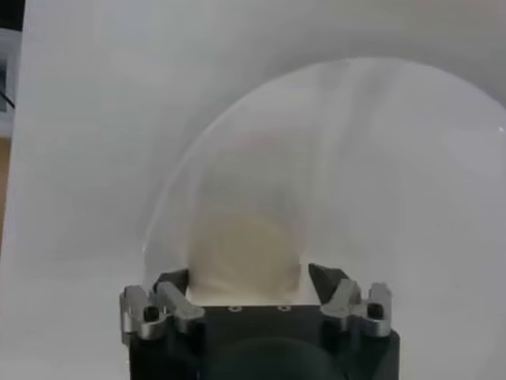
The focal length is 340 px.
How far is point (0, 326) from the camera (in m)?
0.24
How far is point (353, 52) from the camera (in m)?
0.25
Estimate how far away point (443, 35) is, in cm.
25.7
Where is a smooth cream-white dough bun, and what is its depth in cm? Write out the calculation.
Position in the image: (244, 261)
Endpoints: (189, 259), (298, 259)
Apparent size = 298 - 189 = 109 px
Physical size: about 8.1 cm
Distance from the camera = focal length * physical size / apparent size = 340 * 8.1 / 109 = 25.3 cm
